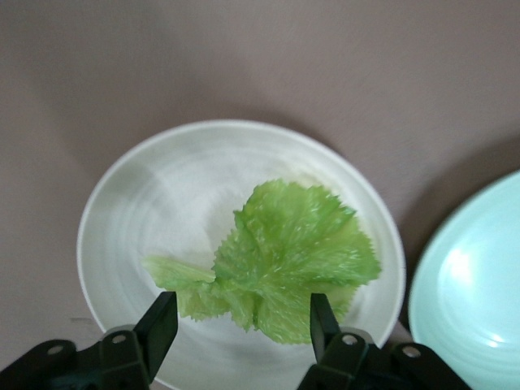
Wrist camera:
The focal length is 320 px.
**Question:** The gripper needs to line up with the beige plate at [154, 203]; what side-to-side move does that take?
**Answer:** Left 0.065 m

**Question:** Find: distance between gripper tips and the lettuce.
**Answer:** Approx. 0.044 m

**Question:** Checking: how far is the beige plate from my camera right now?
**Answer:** Approx. 0.220 m

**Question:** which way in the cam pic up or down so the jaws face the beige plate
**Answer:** Up

